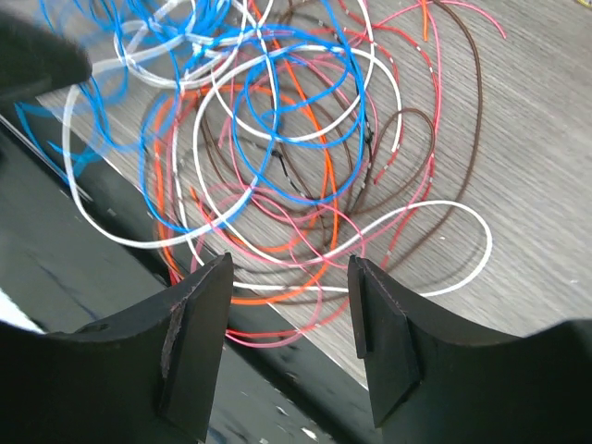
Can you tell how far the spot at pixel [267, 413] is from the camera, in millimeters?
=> About 253 millimeters.
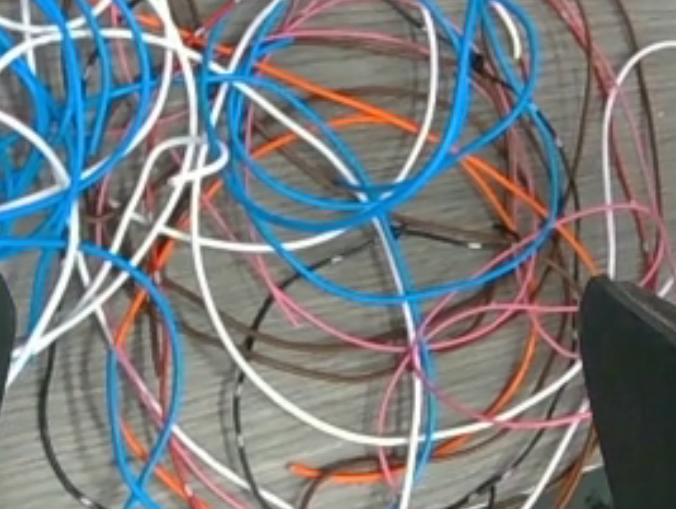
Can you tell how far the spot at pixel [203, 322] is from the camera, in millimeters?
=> About 256 millimeters.
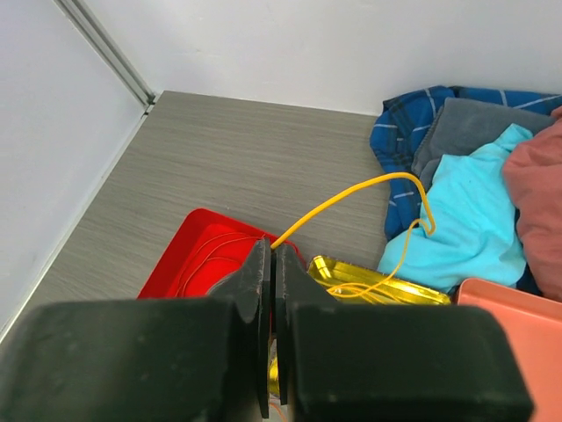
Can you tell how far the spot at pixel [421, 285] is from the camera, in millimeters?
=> About 387 millimeters.
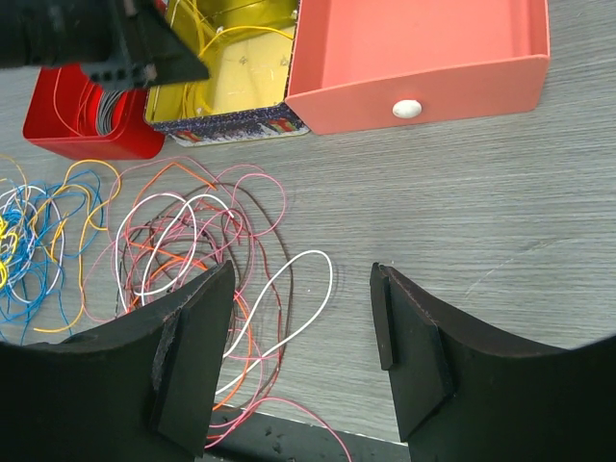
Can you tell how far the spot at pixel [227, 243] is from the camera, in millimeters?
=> About 370 millimeters.
